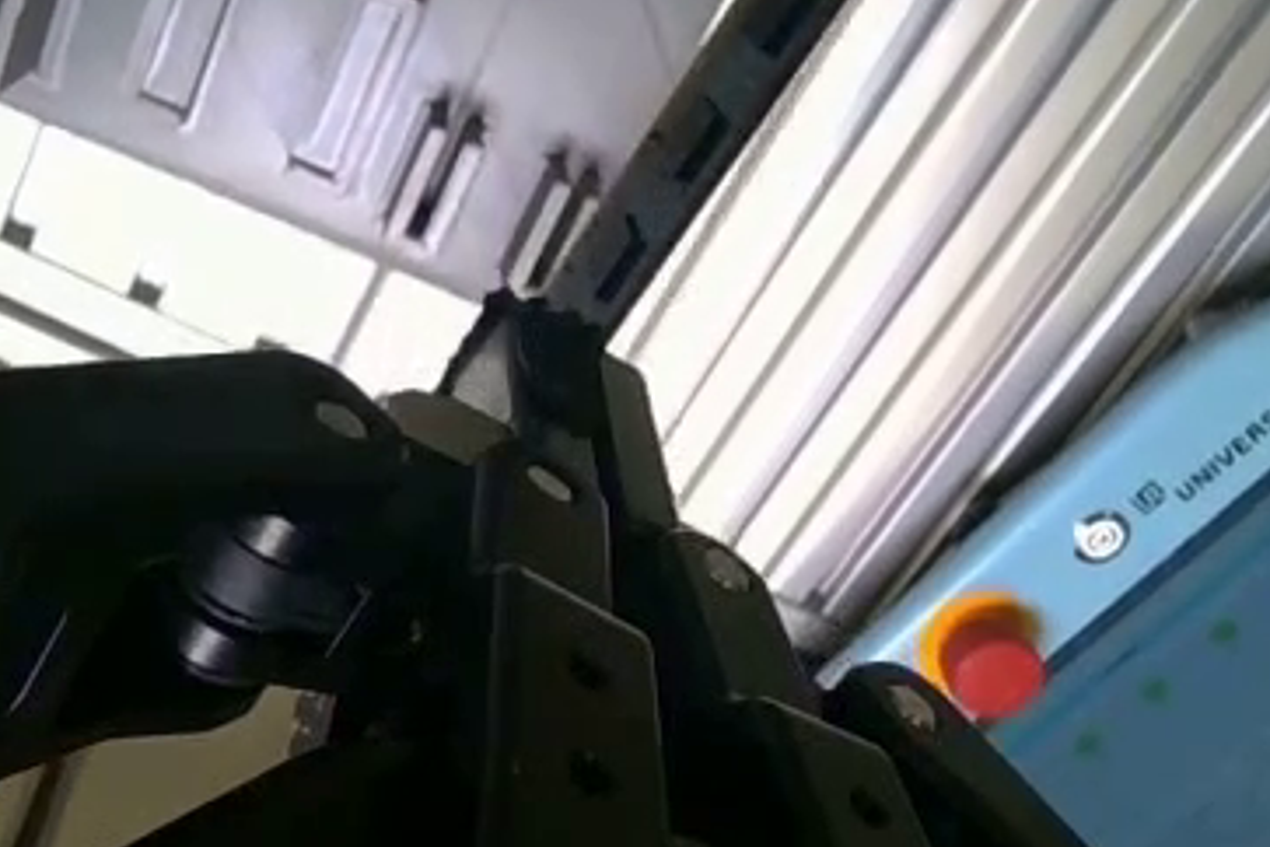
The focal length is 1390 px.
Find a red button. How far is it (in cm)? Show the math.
Location: (991, 666)
Edge pixels: (969, 621), (1014, 712)
Span in the image = sqrt((1014 - 969)^2 + (712 - 621)^2) = 102 px
Actual span: about 3.1 cm
Depth = focal length * actual span / span in the image = 1390 * 3.1 / 102 = 42.2 cm
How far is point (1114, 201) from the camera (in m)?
0.401
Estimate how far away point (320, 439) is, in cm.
10.7
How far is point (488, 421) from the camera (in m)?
0.134
